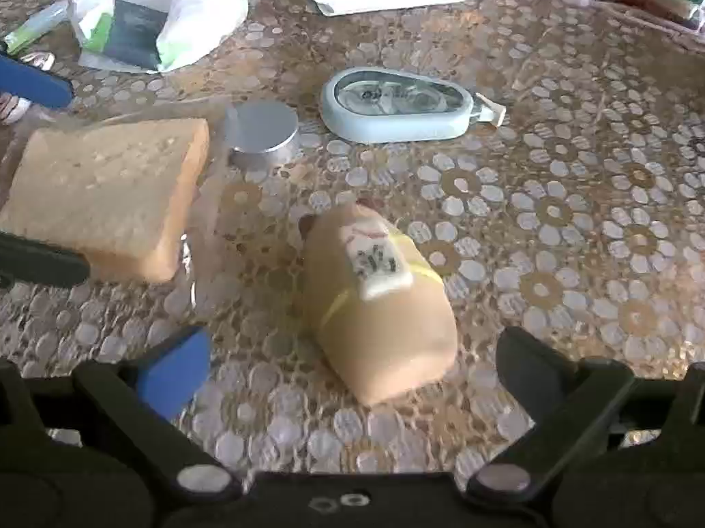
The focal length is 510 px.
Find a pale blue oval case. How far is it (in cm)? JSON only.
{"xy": [397, 103], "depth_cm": 26.2}
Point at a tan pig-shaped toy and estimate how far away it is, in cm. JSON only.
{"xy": [377, 293], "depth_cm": 15.9}
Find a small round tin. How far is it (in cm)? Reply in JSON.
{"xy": [261, 137], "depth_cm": 24.7}
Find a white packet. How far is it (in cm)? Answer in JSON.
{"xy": [155, 18], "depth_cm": 29.0}
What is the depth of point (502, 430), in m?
0.177
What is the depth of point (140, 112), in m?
0.281
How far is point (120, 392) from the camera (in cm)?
7.5
